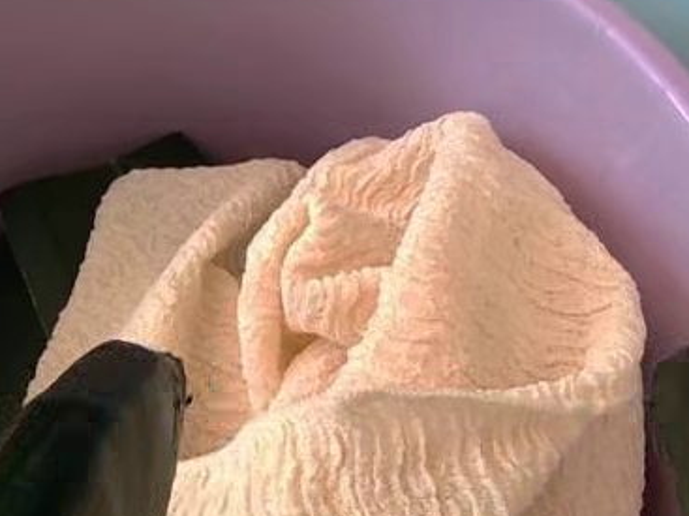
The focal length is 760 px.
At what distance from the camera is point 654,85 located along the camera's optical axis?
19.7 cm

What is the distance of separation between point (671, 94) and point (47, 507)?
181mm

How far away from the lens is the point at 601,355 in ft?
0.546

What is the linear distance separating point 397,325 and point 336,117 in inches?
4.85

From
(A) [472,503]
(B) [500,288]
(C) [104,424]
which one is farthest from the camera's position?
(B) [500,288]

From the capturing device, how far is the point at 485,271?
0.179m

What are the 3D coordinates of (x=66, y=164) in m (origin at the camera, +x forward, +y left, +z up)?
(0.279, 0.100, 0.033)

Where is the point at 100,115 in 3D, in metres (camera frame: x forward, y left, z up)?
(0.273, 0.085, 0.049)

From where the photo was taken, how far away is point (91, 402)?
7.7 cm

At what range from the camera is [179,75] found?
26.6 centimetres

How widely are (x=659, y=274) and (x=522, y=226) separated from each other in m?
0.042

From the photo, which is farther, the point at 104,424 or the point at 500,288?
the point at 500,288

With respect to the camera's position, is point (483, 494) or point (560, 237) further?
point (560, 237)

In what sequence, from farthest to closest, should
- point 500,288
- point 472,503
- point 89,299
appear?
1. point 89,299
2. point 500,288
3. point 472,503

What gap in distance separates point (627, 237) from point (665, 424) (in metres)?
0.119

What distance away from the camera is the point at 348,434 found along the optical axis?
13.4cm

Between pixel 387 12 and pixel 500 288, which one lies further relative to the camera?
pixel 387 12

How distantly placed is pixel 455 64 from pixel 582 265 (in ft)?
0.275

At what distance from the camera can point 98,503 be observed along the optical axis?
0.224ft

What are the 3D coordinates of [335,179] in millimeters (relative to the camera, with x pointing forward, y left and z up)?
(201, 2, 20)

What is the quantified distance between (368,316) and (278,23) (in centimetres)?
11.7

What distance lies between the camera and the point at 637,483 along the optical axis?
16.9cm

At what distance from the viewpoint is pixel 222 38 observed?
25.6 centimetres
